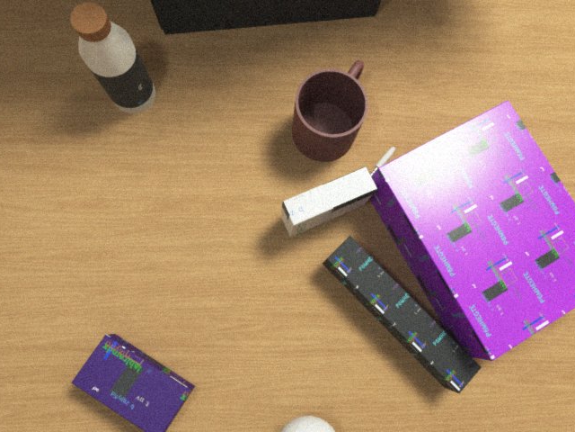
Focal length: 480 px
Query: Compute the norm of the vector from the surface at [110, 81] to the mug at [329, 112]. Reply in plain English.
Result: The surface at [110, 81] and the mug at [329, 112] sit about 23.9 centimetres from each other.
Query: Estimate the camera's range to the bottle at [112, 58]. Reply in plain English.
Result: The distance between the lens and the bottle at [112, 58] is 45.5 centimetres.
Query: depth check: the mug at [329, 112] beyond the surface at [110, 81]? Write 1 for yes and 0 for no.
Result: 1
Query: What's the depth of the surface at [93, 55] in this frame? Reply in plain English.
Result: The depth of the surface at [93, 55] is 44.9 centimetres.
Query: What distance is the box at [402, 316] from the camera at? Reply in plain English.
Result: The box at [402, 316] sits 48.0 centimetres from the camera.
